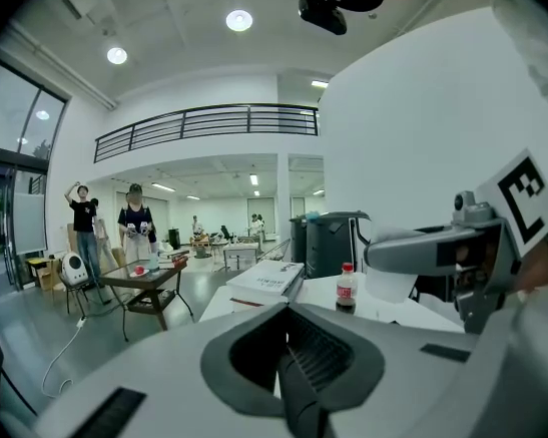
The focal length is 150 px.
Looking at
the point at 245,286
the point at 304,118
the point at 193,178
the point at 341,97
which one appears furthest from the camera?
the point at 193,178

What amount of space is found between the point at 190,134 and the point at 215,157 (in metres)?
0.870

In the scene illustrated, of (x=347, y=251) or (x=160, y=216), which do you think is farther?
(x=160, y=216)

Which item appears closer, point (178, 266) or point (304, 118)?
point (178, 266)

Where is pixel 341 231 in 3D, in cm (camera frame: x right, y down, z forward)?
(66.3, 11.6, 140.2)

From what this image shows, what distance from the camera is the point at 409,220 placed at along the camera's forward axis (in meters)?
1.113

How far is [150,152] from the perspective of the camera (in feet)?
8.808

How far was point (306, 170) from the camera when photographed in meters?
4.108

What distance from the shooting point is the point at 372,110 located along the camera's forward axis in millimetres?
1421

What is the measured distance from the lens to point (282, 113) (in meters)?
3.025

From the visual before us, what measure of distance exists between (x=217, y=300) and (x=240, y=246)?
2.575 metres

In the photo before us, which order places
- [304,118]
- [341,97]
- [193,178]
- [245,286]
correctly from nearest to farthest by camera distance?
1. [245,286]
2. [341,97]
3. [304,118]
4. [193,178]

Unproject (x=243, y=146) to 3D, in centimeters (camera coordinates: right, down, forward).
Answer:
(-60.6, -145.1, 285.2)

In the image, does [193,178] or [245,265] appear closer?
[245,265]

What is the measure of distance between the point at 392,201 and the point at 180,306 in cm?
295.6

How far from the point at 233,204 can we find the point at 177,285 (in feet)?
16.407

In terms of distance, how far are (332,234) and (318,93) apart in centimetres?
501.9

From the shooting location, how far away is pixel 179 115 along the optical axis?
9.288 ft

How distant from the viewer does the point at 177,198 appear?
19.318 feet

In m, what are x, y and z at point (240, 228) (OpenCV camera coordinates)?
(-1.390, 0.374, 6.232)

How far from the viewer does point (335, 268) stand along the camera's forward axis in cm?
141.8

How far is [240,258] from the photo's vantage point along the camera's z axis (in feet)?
10.180

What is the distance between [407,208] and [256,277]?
1.495m
